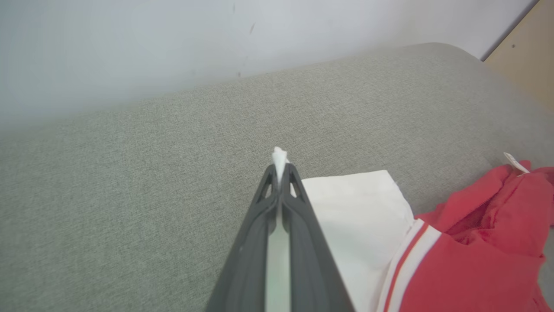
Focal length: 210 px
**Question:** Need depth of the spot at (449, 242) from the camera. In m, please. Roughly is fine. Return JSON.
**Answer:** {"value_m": 0.14}

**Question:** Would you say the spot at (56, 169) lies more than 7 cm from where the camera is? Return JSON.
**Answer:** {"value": true}

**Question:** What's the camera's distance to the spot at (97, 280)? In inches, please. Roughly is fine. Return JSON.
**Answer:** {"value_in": 5}

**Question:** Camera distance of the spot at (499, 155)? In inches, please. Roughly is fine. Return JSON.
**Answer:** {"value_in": 10}

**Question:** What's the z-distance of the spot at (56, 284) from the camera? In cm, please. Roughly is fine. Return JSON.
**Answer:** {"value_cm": 13}

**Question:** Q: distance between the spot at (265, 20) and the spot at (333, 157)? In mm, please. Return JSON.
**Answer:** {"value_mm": 328}

